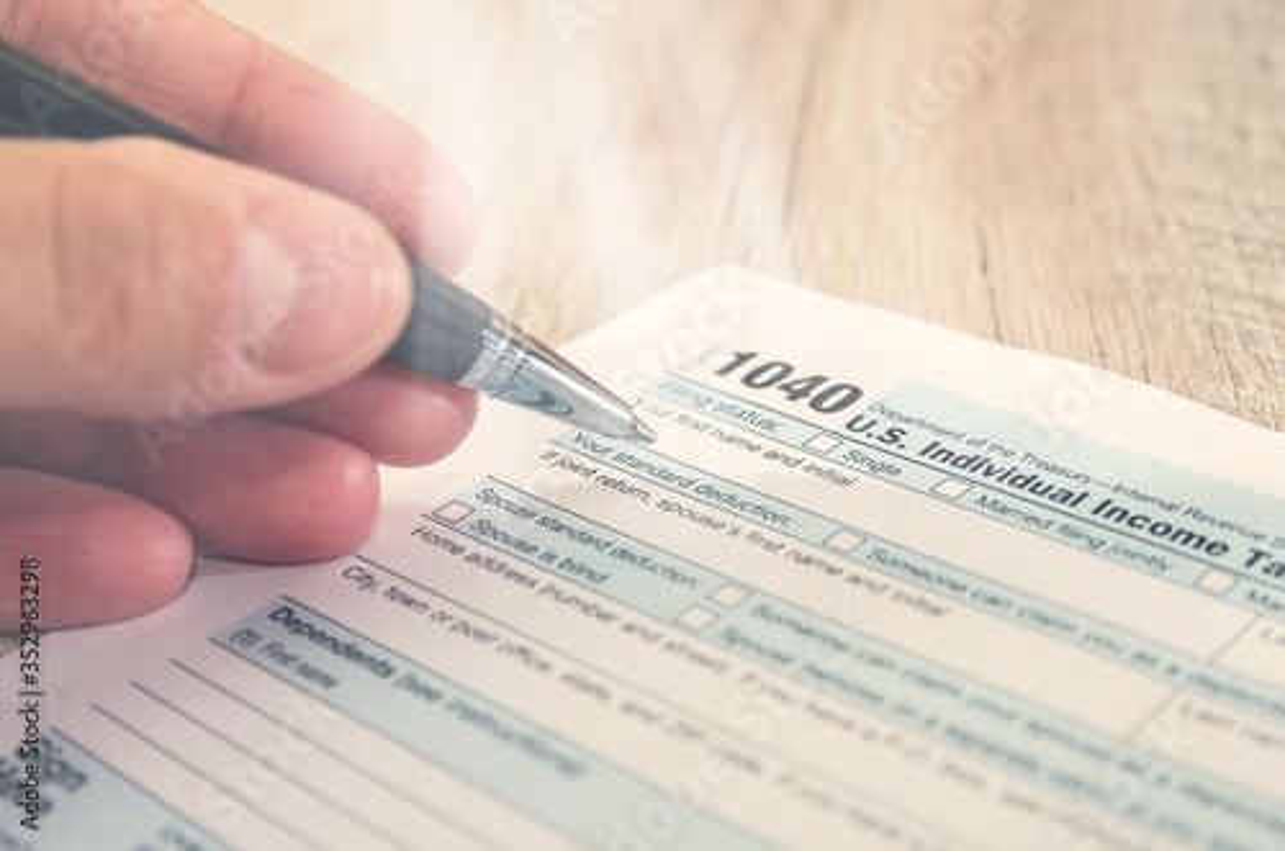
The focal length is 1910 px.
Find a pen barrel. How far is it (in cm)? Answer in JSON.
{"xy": [443, 330], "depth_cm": 22.4}
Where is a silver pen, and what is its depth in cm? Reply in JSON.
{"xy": [502, 361], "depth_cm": 23.2}
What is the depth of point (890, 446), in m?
0.241
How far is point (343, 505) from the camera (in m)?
0.226
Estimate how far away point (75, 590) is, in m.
0.216
